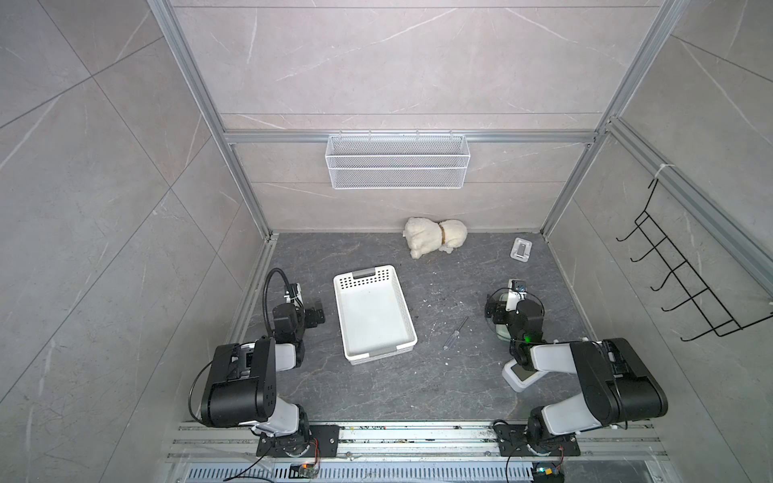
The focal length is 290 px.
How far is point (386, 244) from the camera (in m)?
1.202
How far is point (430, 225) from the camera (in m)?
1.116
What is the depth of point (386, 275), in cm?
103.4
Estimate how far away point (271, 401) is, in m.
0.478
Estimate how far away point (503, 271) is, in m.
1.107
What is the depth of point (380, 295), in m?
1.035
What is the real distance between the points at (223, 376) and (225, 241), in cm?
64.4
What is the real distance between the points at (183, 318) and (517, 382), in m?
0.925
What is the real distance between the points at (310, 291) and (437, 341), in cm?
47.5
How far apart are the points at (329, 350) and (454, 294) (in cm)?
46.5
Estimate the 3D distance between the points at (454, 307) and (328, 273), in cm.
47.8
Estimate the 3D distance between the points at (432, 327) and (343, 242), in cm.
50.5
